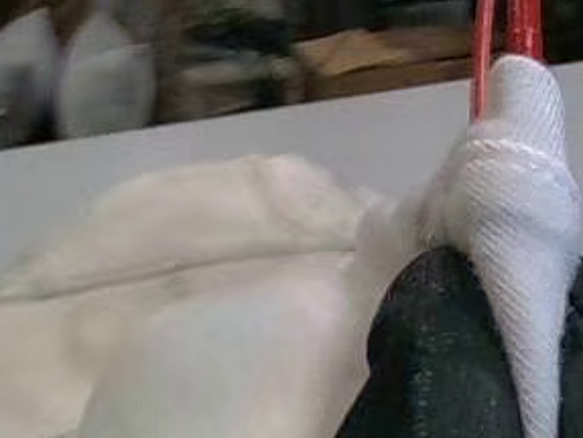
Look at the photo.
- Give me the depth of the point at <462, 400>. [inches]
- Roughly 2.4 in from the viewpoint.
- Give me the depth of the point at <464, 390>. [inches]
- Roughly 2.4 in from the viewpoint.
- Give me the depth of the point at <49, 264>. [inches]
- Roughly 13.5 in from the viewpoint.
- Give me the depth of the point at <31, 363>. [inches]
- Roughly 11.6 in from the viewpoint.
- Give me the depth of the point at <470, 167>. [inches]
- Roughly 3.0 in from the viewpoint.
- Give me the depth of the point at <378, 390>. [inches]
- Roughly 2.6 in from the viewpoint.
